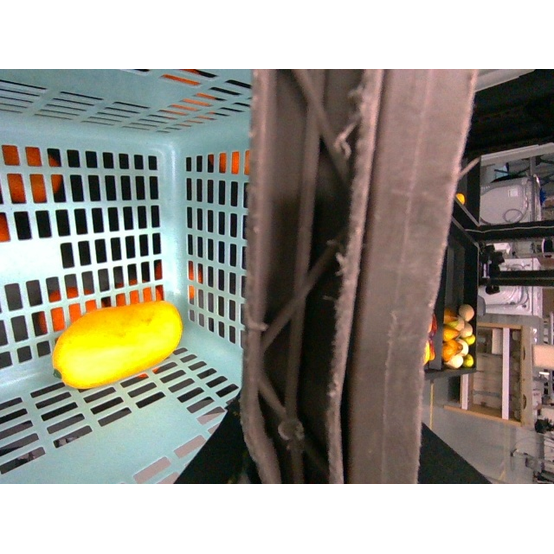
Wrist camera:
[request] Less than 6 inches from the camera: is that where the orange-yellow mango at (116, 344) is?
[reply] No
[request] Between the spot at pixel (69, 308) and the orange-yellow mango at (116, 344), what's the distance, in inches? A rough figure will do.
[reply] Straight line: 2 inches.
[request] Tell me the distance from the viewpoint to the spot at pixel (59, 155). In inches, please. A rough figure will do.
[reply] 10 inches.
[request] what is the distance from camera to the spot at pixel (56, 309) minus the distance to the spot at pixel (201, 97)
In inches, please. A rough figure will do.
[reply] It's 2 inches deeper.
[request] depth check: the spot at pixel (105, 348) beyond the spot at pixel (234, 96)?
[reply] Yes
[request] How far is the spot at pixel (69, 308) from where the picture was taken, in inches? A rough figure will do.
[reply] About 10 inches.
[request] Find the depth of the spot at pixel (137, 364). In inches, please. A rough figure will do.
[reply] Looks like 11 inches.
